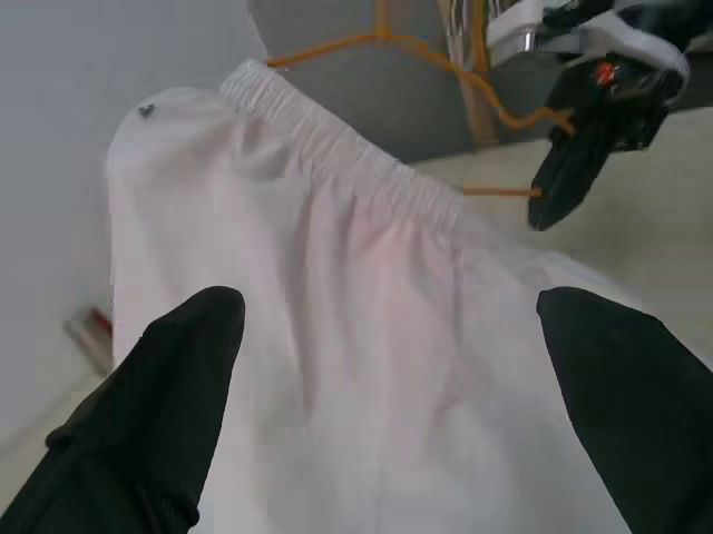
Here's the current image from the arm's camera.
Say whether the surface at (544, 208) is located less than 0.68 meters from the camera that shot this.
yes
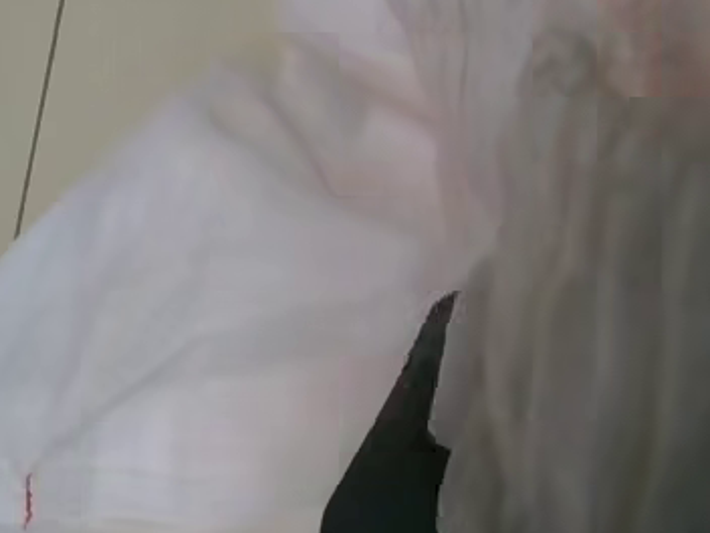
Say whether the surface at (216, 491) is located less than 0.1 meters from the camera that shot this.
no
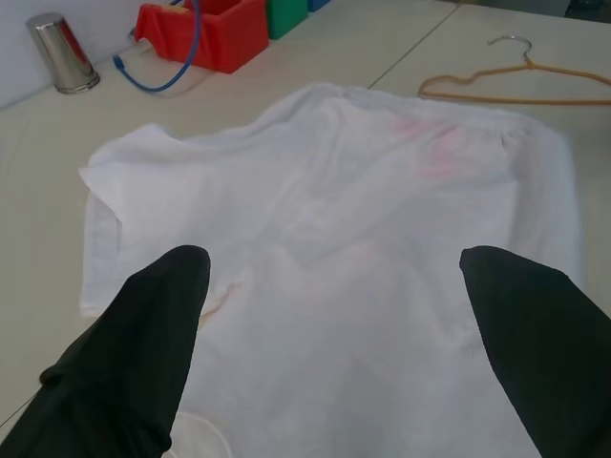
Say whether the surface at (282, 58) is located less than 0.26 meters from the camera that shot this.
no
